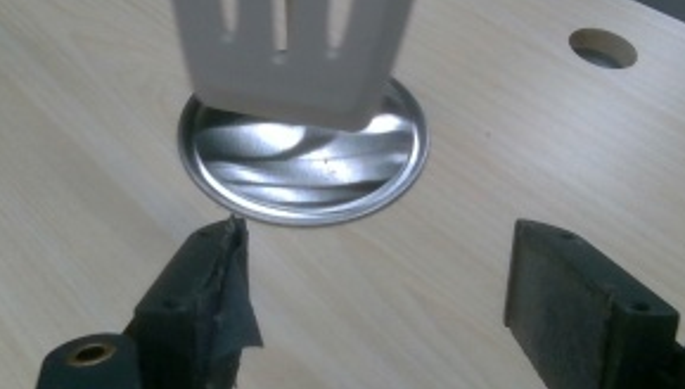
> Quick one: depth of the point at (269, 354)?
22.5 cm
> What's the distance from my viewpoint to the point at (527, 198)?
29.6 cm
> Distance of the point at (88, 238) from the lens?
25.4 cm
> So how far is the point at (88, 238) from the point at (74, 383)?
21.8 cm
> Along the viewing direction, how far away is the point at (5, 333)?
22.1 cm
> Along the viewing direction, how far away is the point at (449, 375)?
22.6 cm
